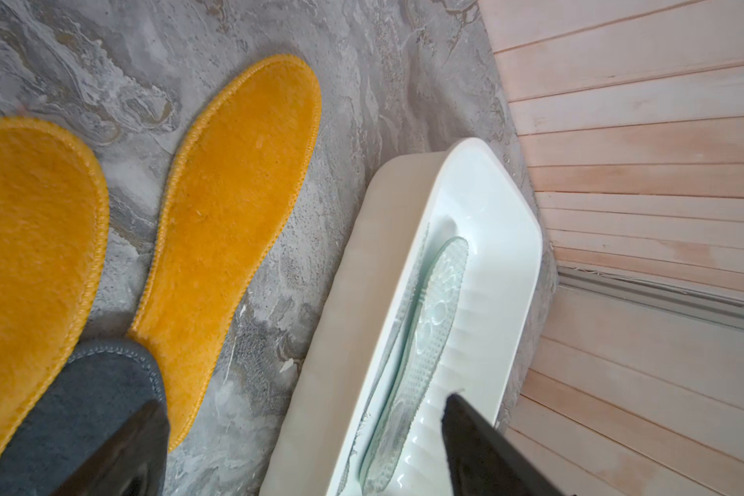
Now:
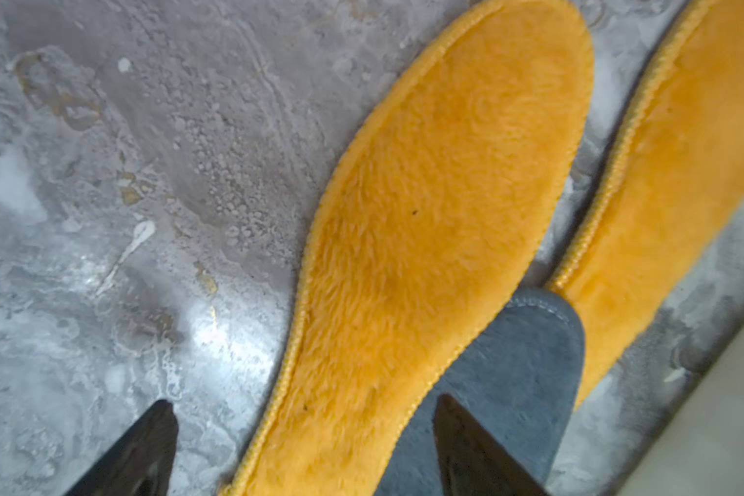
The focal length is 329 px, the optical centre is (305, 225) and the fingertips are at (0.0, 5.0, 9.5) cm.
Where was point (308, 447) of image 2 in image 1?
out of view
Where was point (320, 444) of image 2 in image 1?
out of view
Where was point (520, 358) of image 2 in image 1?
[99, 397]
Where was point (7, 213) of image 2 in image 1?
out of view
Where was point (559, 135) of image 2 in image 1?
[79, 223]
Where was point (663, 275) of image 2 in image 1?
[218, 306]
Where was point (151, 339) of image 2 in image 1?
out of view
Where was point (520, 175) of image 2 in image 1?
[48, 256]
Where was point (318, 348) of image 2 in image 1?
out of view
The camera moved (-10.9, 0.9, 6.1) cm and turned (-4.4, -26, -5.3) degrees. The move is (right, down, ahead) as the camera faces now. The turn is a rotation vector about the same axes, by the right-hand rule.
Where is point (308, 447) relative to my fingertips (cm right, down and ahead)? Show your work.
Match in image 1: out of view, so can't triangulate
Estimated depth ≈ 12.3 cm
Right of the camera ≈ 0.1 cm
Down from the camera ≈ 7.8 cm
From the fingertips = (right, down, depth) − fingertips = (0.1, 7.8, 12.3) − (0.0, 5.0, 9.5) = (0.1, 2.8, 2.8) cm
Between the fingers? no
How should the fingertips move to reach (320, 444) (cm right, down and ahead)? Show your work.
Match in image 1: out of view, so can't triangulate
Estimated depth ≈ 12.3 cm
Right of the camera ≈ 0.6 cm
Down from the camera ≈ 7.7 cm
From the fingertips = (right, down, depth) − fingertips = (0.6, 7.7, 12.3) − (0.0, 5.0, 9.5) = (0.6, 2.7, 2.8) cm
Between the fingers? no
